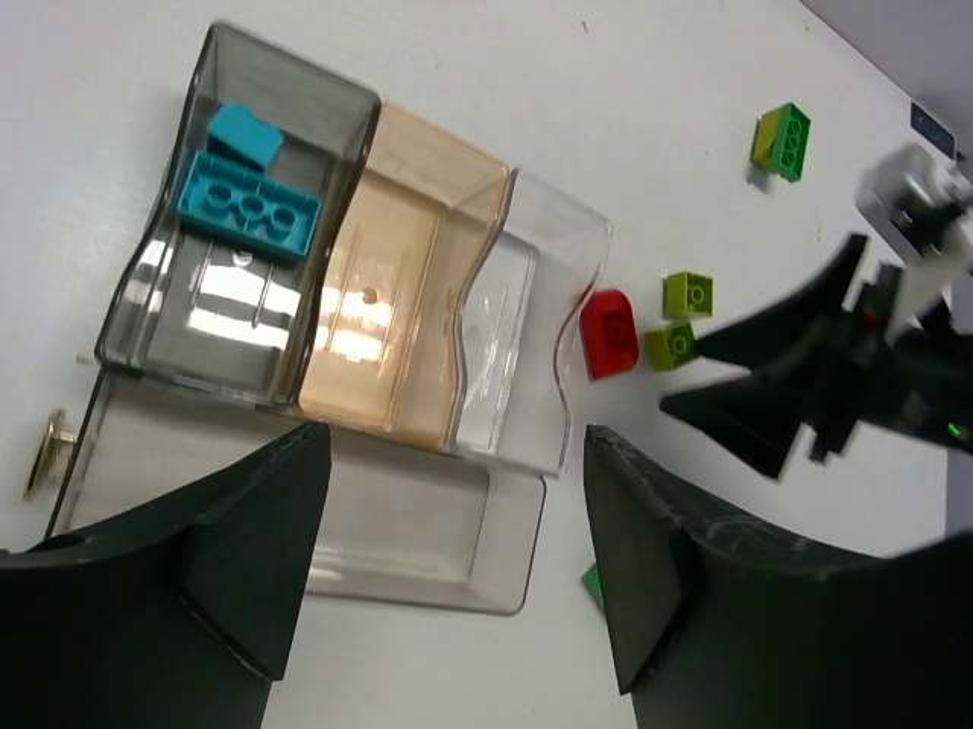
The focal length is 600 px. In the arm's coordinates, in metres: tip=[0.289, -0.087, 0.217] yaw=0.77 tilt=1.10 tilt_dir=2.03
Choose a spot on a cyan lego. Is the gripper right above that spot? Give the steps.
Cyan lego: pixel (248, 211)
Spot straight below the gripper: (272, 440)
Error right in the picture ≈ -0.023 m
Error up in the picture ≈ 0.117 m
Picture right, in the arm's axes = (cos(yaw), sin(yaw)) = (cos(0.77), sin(0.77)) = (0.718, 0.696)
Picture up, in the arm's axes = (-sin(yaw), cos(yaw)) = (-0.696, 0.718)
Move = error right × picture right + error up × picture up = -0.023 × (0.718, 0.696) + 0.117 × (-0.696, 0.718) = (-0.098, 0.068) m
Target = tip + move = (0.289, -0.087) + (-0.098, 0.068) = (0.191, -0.019) m
Length of the move = √((-0.098)² + 0.068²) = 0.119 m
Lined up (within 0.02 m)? 0.119 ≥ 0.02, so no
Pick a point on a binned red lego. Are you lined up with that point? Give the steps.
Binned red lego: pixel (610, 337)
Spot straight below the gripper: (272, 440)
Error right in the picture ≈ 0.218 m
Error up in the picture ≈ 0.074 m
Picture right, in the arm's axes = (cos(yaw), sin(yaw)) = (cos(0.77), sin(0.77)) = (0.718, 0.696)
Picture up, in the arm's axes = (-sin(yaw), cos(yaw)) = (-0.696, 0.718)
Move = error right × picture right + error up × picture up = 0.218 × (0.718, 0.696) + 0.074 × (-0.696, 0.718) = (0.105, 0.205) m
Target = tip + move = (0.289, -0.087) + (0.105, 0.205) = (0.394, 0.118) m
Length of the move = √(0.105² + 0.205²) = 0.230 m
Lined up (within 0.02 m)? 0.230 ≥ 0.02, so no
